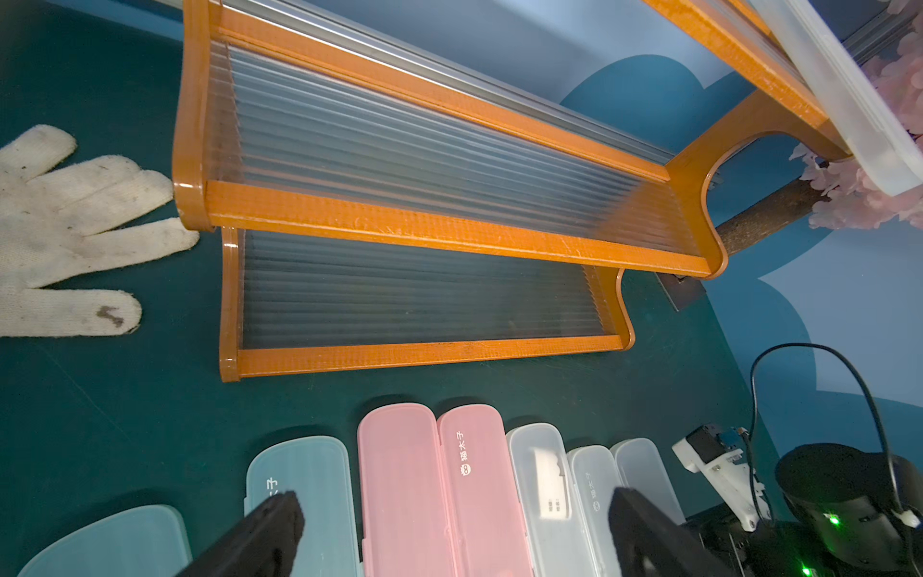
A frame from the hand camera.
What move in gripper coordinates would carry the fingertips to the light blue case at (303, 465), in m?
It's 0.120m left, 0.128m down and 0.113m forward in the gripper's frame.
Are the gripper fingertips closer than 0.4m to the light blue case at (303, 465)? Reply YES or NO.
YES
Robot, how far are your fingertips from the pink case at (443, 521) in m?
Something like 0.230m.
